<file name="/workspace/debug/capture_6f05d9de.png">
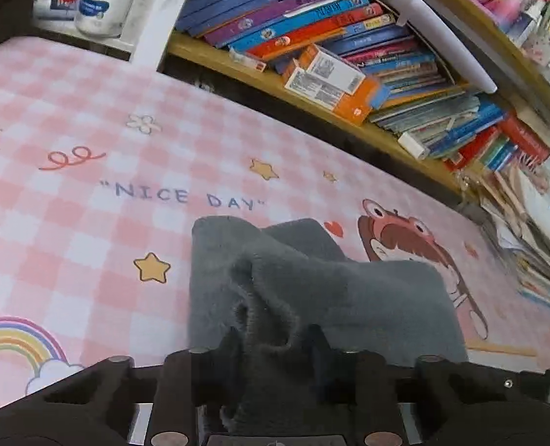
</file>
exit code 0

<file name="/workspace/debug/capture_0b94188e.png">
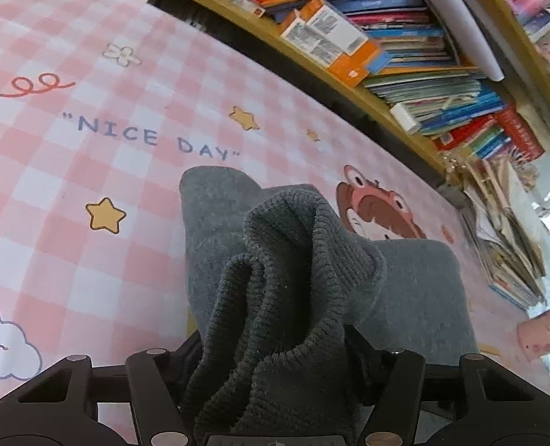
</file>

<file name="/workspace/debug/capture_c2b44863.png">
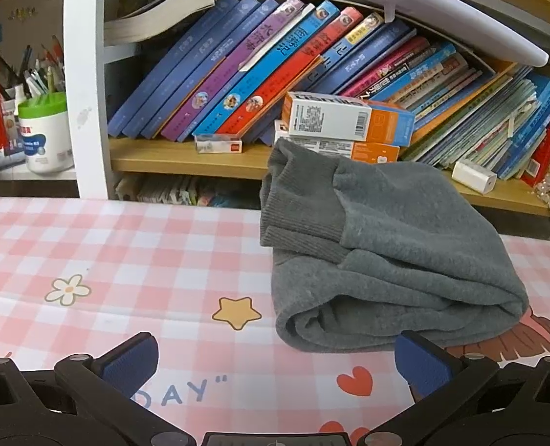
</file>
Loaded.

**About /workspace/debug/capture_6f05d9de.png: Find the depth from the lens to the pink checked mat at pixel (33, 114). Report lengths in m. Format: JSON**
{"answer_m": 0.281}

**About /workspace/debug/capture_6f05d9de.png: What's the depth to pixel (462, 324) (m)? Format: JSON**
{"answer_m": 0.383}

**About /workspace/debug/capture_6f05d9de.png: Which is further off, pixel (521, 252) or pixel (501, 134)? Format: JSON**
{"answer": "pixel (501, 134)"}

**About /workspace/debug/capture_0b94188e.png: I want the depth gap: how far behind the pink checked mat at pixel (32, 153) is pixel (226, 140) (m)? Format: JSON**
{"answer_m": 0.133}

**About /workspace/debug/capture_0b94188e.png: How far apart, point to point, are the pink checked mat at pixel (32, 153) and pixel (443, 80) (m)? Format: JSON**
{"answer_m": 0.637}

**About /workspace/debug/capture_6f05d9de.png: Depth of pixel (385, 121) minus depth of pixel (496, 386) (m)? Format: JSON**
{"answer_m": 0.561}

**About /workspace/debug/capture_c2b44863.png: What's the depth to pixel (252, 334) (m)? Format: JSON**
{"answer_m": 0.246}

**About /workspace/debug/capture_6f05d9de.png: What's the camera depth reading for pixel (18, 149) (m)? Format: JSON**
{"answer_m": 0.243}

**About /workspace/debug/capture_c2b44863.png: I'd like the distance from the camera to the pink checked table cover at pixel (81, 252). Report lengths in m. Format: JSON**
{"answer_m": 0.303}

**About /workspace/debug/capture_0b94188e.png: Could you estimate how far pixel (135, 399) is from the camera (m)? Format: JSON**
{"answer_m": 0.071}

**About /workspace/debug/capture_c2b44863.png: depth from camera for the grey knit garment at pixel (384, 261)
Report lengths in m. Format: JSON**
{"answer_m": 0.221}

